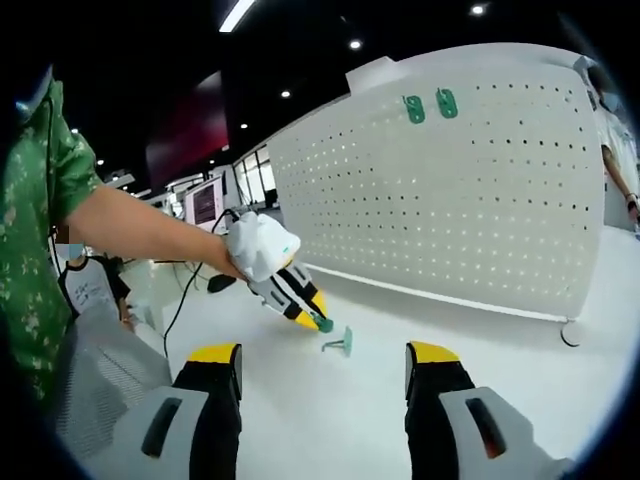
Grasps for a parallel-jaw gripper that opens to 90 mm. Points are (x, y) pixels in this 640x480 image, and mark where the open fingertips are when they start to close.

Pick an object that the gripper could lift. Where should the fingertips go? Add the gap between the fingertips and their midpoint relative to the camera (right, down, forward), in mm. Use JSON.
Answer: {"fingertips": [[338, 341], [359, 341]], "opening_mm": 30, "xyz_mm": [37, 136, 285]}

